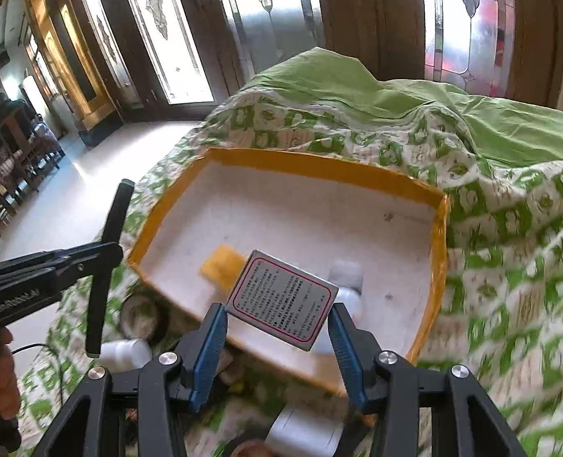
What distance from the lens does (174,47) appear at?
4.021ft

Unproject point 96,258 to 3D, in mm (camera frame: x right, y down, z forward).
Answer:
(-126, 18, 138)

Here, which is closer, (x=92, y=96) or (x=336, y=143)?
(x=336, y=143)

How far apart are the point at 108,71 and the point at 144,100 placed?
0.628 meters

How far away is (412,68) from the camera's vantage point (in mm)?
743

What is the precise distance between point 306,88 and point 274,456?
0.458 metres

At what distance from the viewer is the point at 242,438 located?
14.3cm

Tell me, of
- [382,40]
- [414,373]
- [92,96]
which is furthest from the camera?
[92,96]

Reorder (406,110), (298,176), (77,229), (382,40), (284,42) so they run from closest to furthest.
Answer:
(298,176) → (406,110) → (382,40) → (284,42) → (77,229)

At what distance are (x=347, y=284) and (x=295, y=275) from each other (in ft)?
0.287

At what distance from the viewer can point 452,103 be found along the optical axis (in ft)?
0.987

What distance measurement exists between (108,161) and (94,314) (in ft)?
6.915

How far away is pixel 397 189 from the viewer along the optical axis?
0.741ft

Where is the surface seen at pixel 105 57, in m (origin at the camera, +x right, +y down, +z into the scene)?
(-1.599, -1.616, 1.503)

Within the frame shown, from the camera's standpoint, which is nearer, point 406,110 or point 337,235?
point 337,235

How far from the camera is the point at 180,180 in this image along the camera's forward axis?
0.959 feet

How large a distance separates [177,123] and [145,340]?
6.238 ft

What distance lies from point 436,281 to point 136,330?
29.0cm

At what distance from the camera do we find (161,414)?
48mm

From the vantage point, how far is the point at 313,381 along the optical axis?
0.142 metres

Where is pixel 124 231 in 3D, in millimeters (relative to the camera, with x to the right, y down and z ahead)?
(-215, 1, 298)

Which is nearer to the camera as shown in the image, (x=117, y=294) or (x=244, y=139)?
(x=117, y=294)

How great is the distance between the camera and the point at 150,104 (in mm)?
1775
